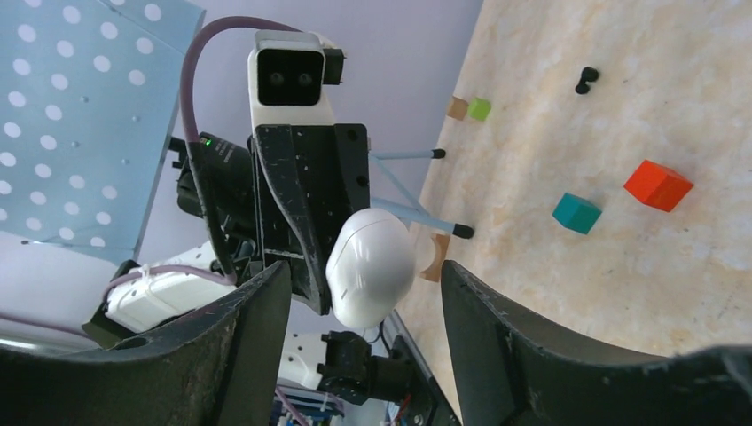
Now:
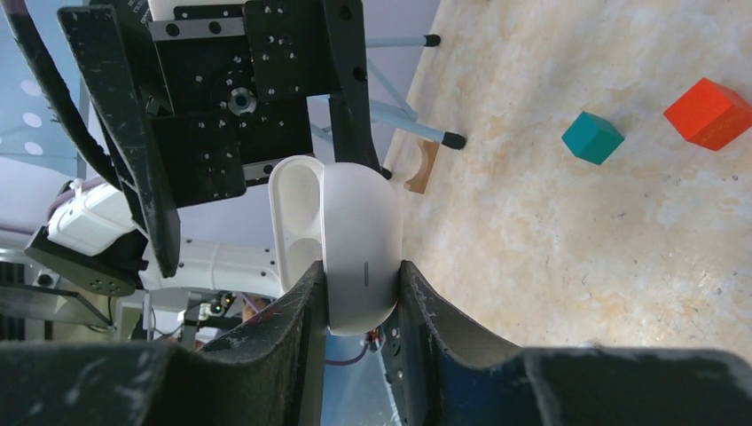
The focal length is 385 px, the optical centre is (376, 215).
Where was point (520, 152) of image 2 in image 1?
[521, 233]
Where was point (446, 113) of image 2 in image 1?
[454, 210]
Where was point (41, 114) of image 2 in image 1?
[112, 212]
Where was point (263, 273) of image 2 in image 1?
[291, 359]
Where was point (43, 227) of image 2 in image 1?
[103, 304]
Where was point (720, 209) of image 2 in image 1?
[681, 254]
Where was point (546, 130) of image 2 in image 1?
[540, 213]
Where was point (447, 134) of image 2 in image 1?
[457, 225]
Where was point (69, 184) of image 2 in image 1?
[130, 269]
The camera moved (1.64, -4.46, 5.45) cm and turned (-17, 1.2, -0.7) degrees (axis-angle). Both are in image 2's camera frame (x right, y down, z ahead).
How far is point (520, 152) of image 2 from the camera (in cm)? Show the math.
Match in image 1: (521, 233)
Lens distortion: small
Corrected for the turn = (521, 233) rotated by (17, -1.2, 0.7) degrees = (516, 119)
Shift in y = 119 - 152 = -33 px
Pixels from centre = 119 - 215 = -96 px
Depth = (focal length * move down - pixels from centre * move ahead) / shift = (385 * (-4.46) - (-96) * 5.45) / (-33) = (-1717.1 - (-523.2)) / (-33) = -1193.9 / (-33) = 36.2 cm
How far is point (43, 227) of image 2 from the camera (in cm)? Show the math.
Match in image 1: (103, 304)
Lens distortion: small
Corrected for the turn = (103, 304) rotated by (17, -1.2, 0.7) degrees = (97, 185)
Shift in x = 97 - 43 = 54 px
Pixels from centre = 97 - 376 = -279 px
Depth = (focal length * move right - pixels from centre * move ahead) / shift = (385 * 1.64 - (-279) * 5.45) / 54 = (631.4 - (-1520.55)) / 54 = 2151.95 / 54 = 39.9 cm
